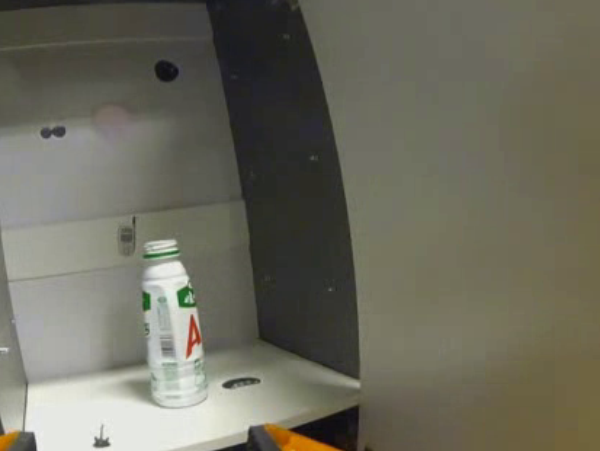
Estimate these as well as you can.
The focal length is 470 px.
distance between the point at <191, 69> and the bottle located at <172, 326>: 485 mm
the point at <211, 18> depth estimate: 714 mm
camera range to the point at <57, 200>: 615 mm
the bottle located at <172, 326> range from camera: 490 mm
